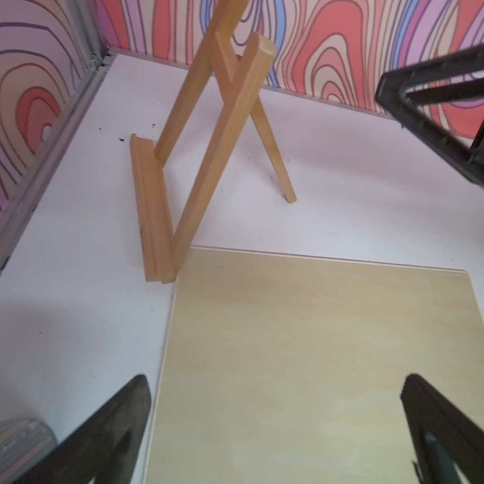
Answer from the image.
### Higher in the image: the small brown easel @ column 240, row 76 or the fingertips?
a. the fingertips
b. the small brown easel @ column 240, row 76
b.

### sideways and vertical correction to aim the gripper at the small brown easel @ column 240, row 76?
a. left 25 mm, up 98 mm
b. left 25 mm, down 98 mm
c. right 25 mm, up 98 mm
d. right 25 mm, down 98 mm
a.

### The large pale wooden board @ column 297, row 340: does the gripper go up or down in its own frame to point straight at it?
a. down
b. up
a.

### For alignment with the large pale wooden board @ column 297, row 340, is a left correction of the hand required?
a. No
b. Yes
a.

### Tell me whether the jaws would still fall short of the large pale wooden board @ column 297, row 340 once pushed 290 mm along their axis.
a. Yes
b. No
b.

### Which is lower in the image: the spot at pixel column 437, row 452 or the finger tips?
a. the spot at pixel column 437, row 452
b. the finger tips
a.

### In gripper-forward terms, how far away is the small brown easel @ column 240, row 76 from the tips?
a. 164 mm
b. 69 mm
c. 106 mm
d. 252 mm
a.

